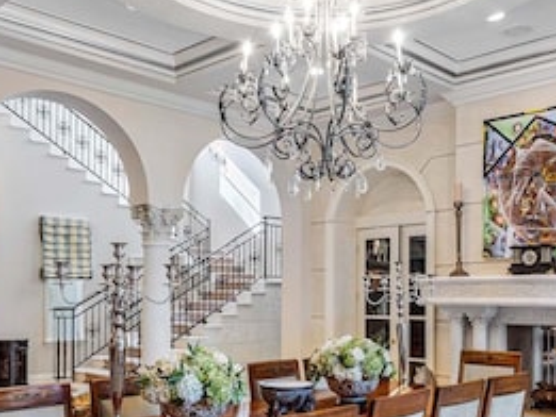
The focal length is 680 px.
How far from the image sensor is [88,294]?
9.67 meters

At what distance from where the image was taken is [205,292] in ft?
31.6

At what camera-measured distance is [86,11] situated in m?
5.09

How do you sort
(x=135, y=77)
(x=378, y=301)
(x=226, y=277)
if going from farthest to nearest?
(x=226, y=277) > (x=378, y=301) > (x=135, y=77)

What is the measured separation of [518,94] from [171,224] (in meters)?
3.22

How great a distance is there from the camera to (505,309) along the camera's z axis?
5653 millimetres

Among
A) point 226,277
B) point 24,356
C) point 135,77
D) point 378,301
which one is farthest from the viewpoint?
point 226,277

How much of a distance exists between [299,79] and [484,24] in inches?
66.4

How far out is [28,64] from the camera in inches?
212

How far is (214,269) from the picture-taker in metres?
10.4

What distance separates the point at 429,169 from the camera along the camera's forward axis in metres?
6.54

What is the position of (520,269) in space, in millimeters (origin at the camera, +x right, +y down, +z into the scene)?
(2023, 513, 5505)

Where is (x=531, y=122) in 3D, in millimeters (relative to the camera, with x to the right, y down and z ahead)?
(2121, -701, 5667)

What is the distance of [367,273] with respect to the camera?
7.29 m

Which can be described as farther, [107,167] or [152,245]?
[107,167]

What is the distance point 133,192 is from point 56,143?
4.02 metres

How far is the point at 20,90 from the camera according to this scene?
538 centimetres

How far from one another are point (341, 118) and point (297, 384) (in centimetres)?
146

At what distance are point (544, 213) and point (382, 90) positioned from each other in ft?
6.04

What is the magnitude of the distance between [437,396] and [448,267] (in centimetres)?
322

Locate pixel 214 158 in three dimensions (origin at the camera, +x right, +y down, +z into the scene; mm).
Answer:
(-1089, -823, 12061)

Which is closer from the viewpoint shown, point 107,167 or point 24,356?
point 24,356
